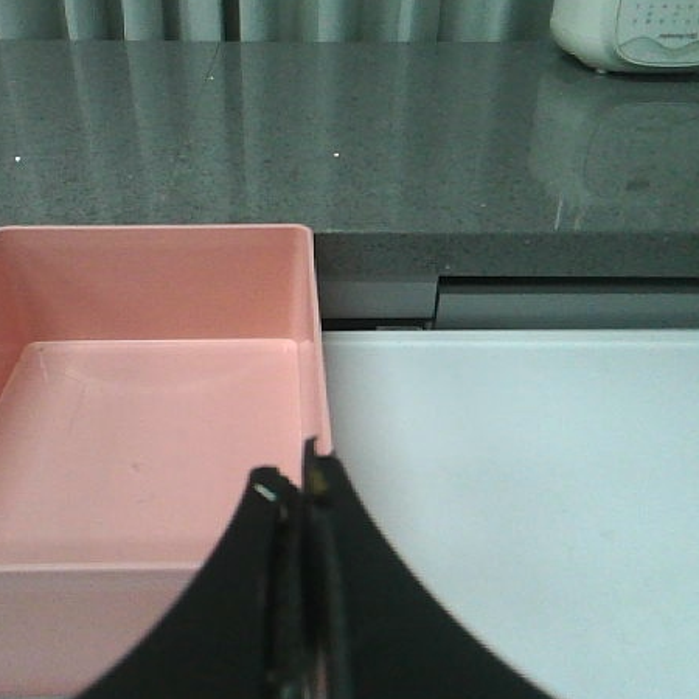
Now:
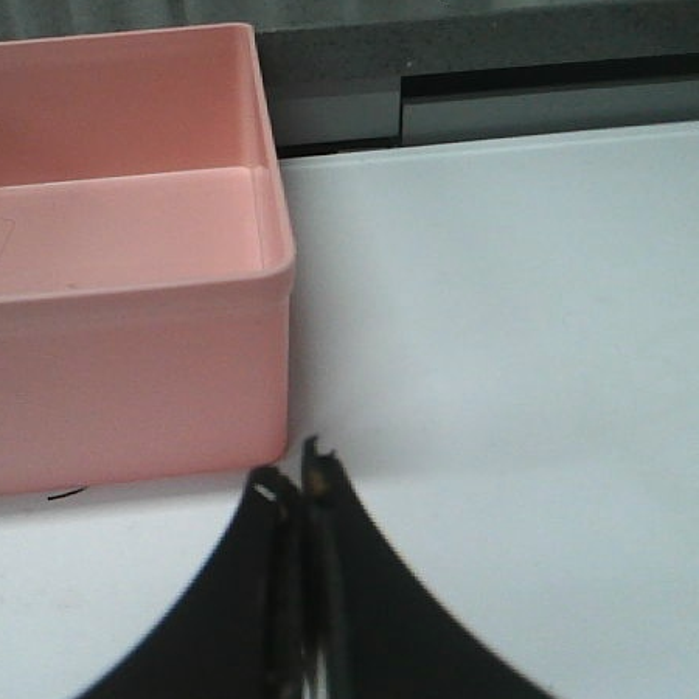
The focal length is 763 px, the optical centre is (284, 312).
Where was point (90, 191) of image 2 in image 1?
[153, 353]
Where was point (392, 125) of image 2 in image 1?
[427, 309]
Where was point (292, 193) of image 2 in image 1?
[332, 367]
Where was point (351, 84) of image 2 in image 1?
[394, 276]
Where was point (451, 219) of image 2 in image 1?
[474, 422]
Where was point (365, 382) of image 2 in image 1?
hidden
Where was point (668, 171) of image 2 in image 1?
[677, 390]
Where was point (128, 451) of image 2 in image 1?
hidden
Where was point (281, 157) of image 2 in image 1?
[325, 332]
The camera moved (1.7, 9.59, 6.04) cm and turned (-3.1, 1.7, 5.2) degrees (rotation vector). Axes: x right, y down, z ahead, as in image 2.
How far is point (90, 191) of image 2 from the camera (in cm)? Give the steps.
In image 1: (153, 353)
Lens distortion: small
Corrected for the turn = (153, 353) rotated by (3.1, -1.7, -5.2) degrees = (132, 325)
Shift in y = 325 − 191 = 134 px
Pixels from centre = 325 − 312 = 13 px
Depth = (focal length × move down − pixels from centre × move ahead) / shift = (763 × 9.59 − 13 × 6.04) / 134 = (7317.17 − 78.52) / 134 = 7238.65 / 134 = 54.0 cm
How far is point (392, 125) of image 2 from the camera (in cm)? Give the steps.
In image 1: (427, 309)
Lens distortion: small
Corrected for the turn = (427, 309) rotated by (3.1, -1.7, -5.2) degrees = (401, 256)
Shift in y = 256 − 125 = 131 px
Pixels from centre = 256 − 312 = -56 px
Depth = (focal length × move down − pixels from centre × move ahead) / shift = (763 × 9.59 − (-56) × 6.04) / 131 = (7317.17 − (-338.24)) / 131 = 7655.41 / 131 = 58.4 cm
